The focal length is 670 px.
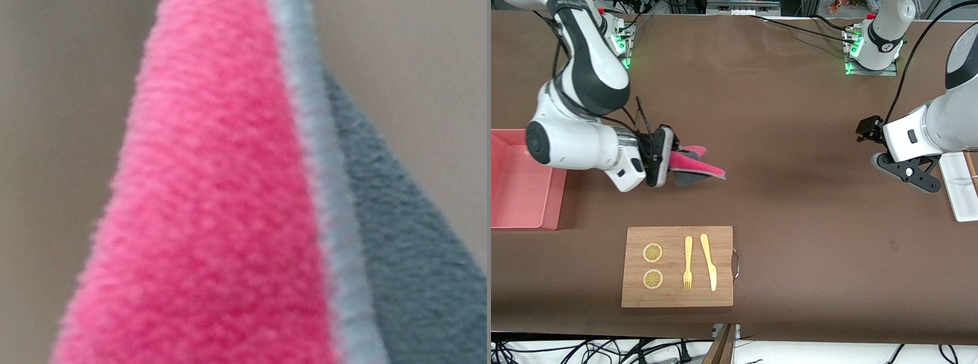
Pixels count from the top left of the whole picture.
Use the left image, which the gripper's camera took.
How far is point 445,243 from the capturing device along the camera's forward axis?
0.095 m

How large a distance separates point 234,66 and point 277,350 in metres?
0.034

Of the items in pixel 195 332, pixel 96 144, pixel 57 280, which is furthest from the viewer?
pixel 96 144

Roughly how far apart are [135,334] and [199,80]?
0.103ft

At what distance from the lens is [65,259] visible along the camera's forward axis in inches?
20.90

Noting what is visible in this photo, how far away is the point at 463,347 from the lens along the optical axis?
0.092 m

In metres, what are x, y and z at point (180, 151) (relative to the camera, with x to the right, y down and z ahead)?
(-0.008, -0.004, 0.079)

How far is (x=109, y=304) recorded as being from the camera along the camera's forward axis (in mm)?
74

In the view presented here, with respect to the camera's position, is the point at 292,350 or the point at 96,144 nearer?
the point at 292,350

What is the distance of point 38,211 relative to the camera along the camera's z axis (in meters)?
0.562

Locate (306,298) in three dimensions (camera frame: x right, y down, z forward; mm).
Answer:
(7, 13, 75)

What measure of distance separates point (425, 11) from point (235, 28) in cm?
43.5

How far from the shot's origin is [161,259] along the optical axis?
0.244ft

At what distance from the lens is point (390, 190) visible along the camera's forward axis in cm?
9.4

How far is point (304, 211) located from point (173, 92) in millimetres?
22

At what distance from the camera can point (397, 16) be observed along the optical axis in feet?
1.624

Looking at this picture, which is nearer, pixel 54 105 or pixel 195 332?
pixel 195 332
